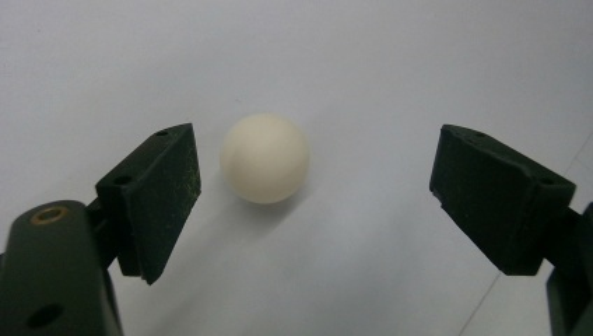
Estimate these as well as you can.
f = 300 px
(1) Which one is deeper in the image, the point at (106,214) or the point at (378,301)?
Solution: The point at (378,301).
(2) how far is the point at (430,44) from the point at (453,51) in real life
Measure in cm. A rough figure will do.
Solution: 2cm.
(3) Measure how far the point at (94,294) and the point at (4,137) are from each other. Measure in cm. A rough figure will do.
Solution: 14cm.
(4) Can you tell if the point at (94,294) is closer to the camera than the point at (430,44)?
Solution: Yes.
